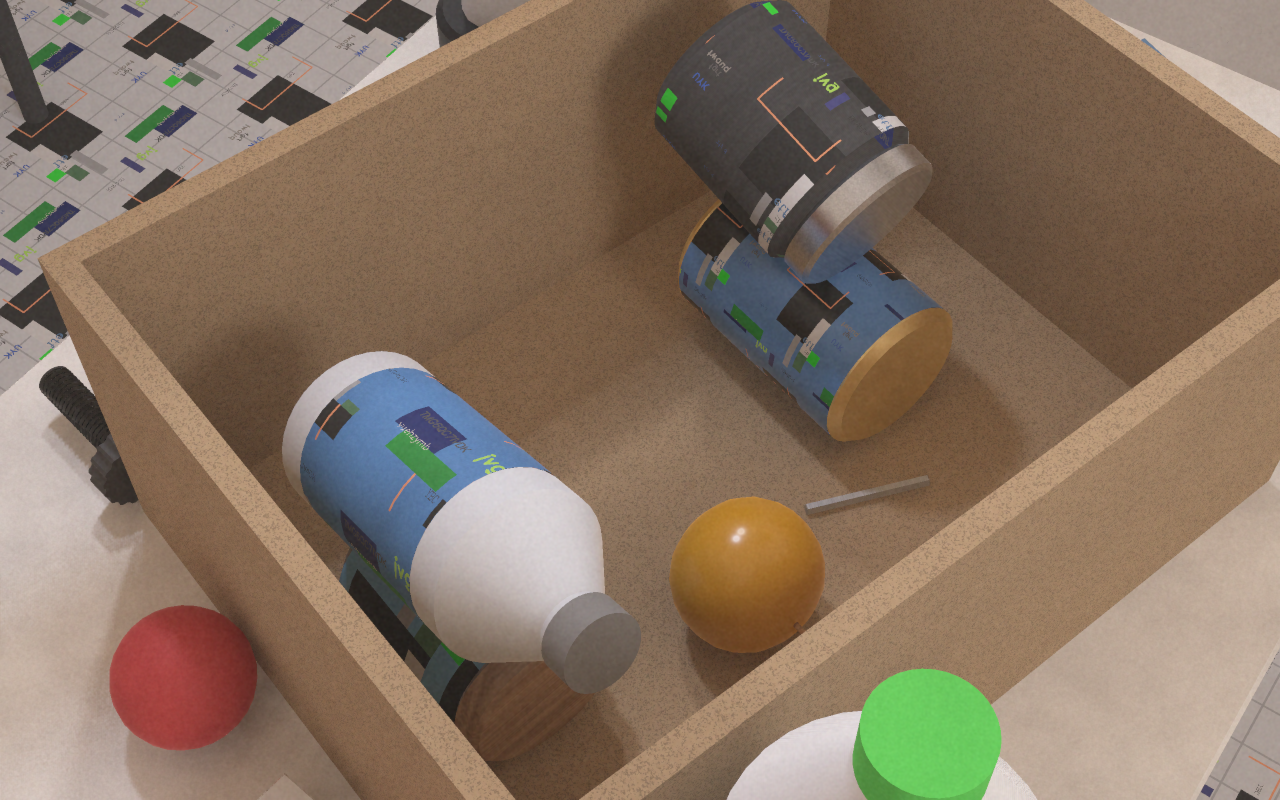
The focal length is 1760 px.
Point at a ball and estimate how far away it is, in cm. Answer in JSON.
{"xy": [183, 677], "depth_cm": 66.8}
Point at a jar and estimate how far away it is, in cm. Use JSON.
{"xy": [790, 139], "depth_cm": 69.8}
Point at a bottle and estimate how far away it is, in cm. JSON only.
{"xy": [458, 520], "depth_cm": 57.4}
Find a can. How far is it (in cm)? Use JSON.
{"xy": [820, 331], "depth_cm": 74.8}
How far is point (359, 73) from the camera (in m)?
2.060
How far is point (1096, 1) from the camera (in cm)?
135.7
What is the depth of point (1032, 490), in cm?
57.8
